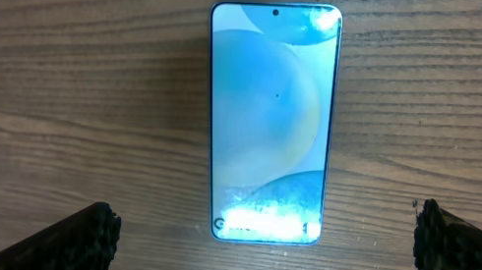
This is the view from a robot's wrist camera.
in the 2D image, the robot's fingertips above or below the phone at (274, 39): below
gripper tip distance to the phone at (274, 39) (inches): 4.5
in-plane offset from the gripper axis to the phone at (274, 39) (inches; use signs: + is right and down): [0.1, -1.1]
